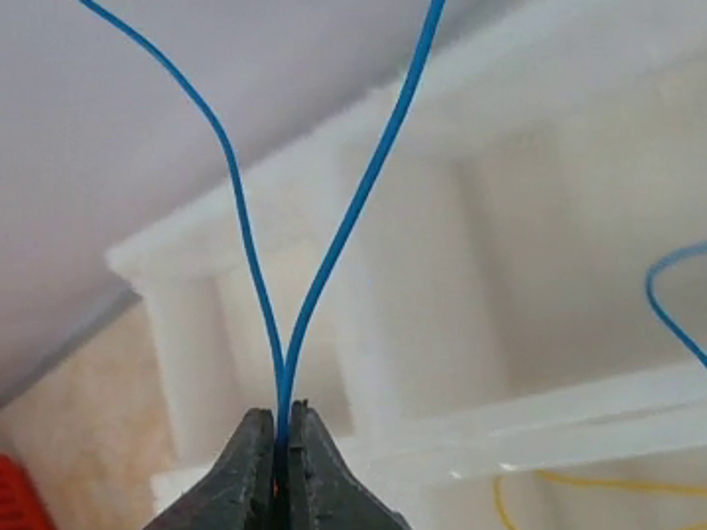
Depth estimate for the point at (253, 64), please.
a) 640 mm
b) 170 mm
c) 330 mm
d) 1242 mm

c

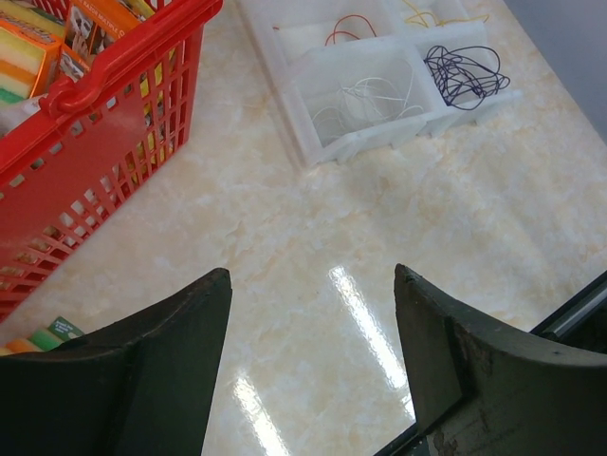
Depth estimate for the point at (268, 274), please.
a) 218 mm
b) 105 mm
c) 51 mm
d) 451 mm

d

